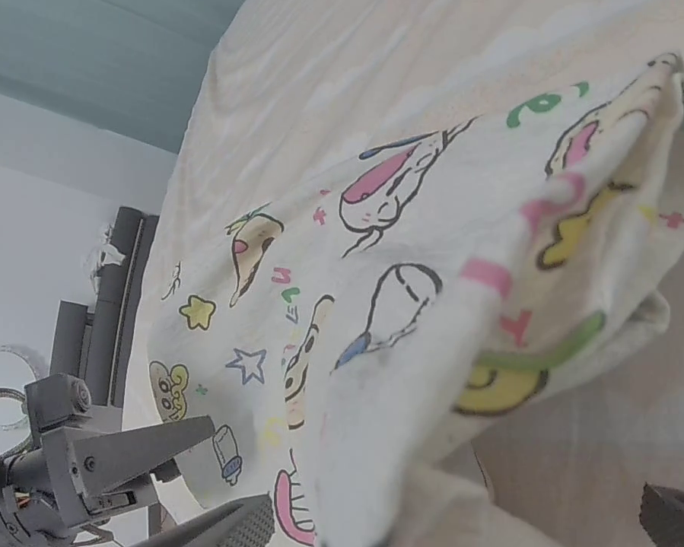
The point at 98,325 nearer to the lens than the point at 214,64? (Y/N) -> N
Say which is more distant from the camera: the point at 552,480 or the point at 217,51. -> The point at 217,51
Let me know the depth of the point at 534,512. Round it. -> Roughly 10 centimetres
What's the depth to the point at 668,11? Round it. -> Roughly 9 centimetres
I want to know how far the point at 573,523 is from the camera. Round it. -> Roughly 9 centimetres
